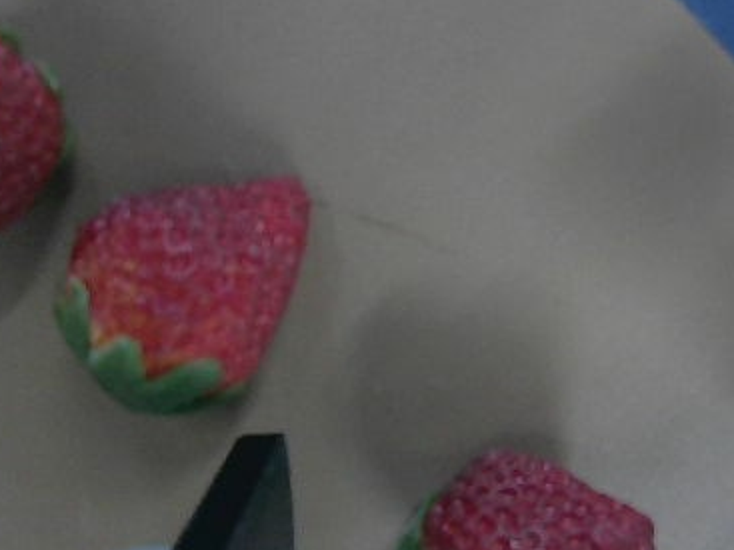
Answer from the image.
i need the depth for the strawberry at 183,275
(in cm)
12
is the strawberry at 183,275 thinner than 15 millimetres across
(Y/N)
N
